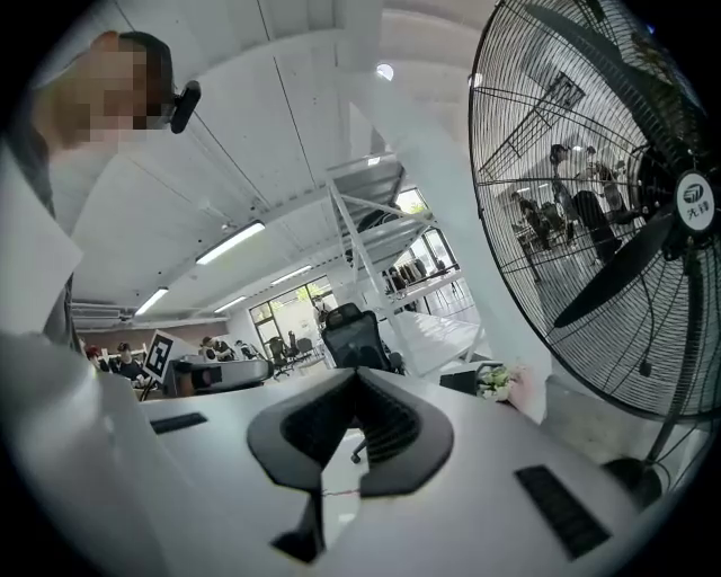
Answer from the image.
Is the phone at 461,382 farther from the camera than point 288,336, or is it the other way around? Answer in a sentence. Checking the phone at 461,382 against point 288,336, the farther from the camera turns out to be point 288,336.
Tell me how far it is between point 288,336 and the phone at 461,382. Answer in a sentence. Taking depth into account, point 288,336 and the phone at 461,382 are 15.5 feet apart.
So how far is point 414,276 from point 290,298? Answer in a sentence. The 3D distance between point 414,276 and point 290,298 comes to 11.4 feet.
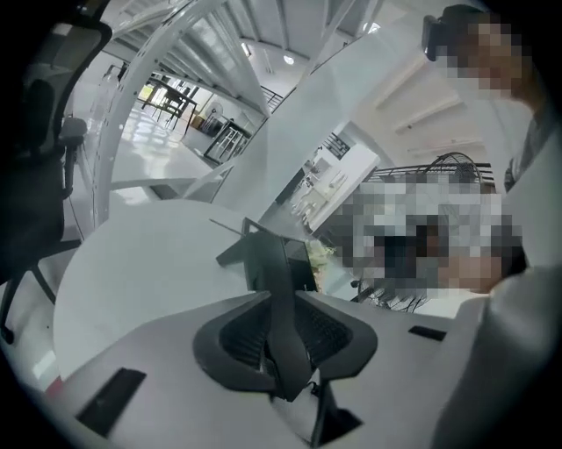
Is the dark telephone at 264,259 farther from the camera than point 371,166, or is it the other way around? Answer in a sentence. Checking the dark telephone at 264,259 against point 371,166, the farther from the camera turns out to be point 371,166.
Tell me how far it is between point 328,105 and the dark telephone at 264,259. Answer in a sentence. Taking depth into account, point 328,105 and the dark telephone at 264,259 are 2.0 feet apart.
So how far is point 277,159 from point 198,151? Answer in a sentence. The 3D distance between point 277,159 and point 198,151 comes to 7.2 feet.
